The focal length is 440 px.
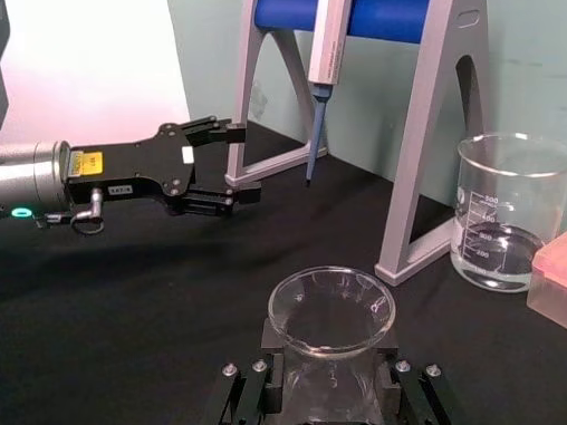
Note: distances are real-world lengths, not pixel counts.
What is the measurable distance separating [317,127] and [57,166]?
231 millimetres

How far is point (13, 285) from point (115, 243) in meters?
0.10

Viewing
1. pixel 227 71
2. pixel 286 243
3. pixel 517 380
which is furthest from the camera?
pixel 227 71

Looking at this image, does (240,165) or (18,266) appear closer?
(18,266)

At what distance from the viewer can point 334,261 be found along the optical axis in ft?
1.43

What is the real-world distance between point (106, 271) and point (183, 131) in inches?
6.59

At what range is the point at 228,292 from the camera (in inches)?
16.00

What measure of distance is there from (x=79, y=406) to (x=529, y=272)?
36.0 cm

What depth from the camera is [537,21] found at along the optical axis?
358mm

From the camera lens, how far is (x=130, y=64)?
96.1 cm

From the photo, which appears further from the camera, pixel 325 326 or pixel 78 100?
pixel 78 100

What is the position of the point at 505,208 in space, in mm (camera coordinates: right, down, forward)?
(175, -3, 337)

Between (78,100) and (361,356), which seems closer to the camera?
(361,356)

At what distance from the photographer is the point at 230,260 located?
449 millimetres

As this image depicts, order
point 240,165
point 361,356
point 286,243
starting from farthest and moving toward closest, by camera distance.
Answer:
point 240,165, point 286,243, point 361,356

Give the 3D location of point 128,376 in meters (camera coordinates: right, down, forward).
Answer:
(-0.113, 0.121, 0.334)

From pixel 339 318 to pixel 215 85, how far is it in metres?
0.81

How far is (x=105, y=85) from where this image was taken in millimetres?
953

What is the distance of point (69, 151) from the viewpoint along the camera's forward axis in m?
0.36

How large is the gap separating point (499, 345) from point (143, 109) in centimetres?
90.7

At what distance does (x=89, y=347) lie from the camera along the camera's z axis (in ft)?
1.19

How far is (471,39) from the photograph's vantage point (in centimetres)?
33.5

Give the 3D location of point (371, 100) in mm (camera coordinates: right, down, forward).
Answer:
(115, -146, 564)
